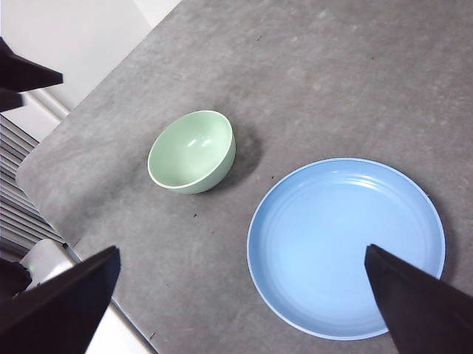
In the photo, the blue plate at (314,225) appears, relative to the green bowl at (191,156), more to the right.
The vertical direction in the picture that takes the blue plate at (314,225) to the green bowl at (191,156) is up.
